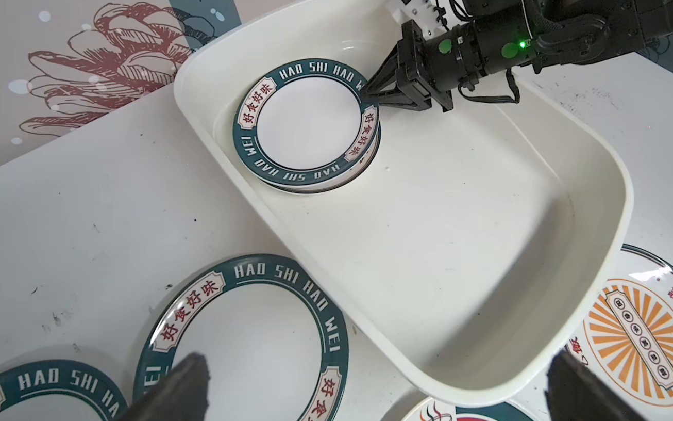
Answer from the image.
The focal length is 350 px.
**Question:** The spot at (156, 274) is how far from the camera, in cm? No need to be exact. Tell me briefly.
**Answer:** Close to 39 centimetres.

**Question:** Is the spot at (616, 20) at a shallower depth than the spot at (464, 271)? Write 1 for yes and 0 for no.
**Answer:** 1

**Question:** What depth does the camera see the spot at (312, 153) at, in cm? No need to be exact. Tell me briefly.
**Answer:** Approximately 43 centimetres.

